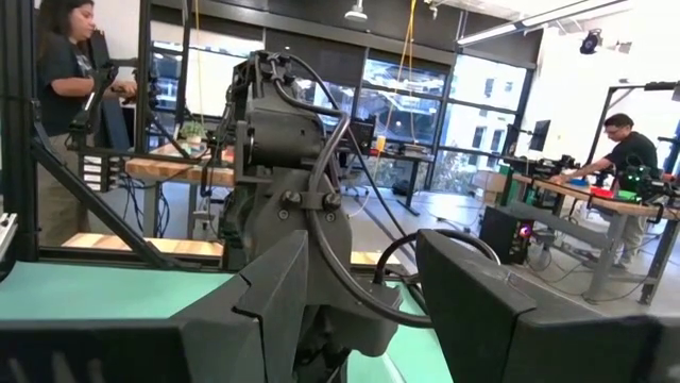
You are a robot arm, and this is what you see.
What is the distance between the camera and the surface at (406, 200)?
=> 4.285 meters
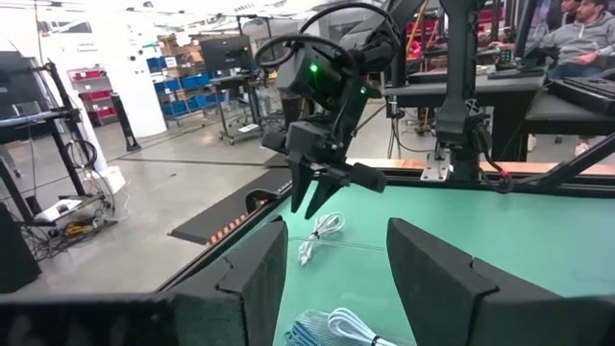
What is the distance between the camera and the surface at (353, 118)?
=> 0.424 meters
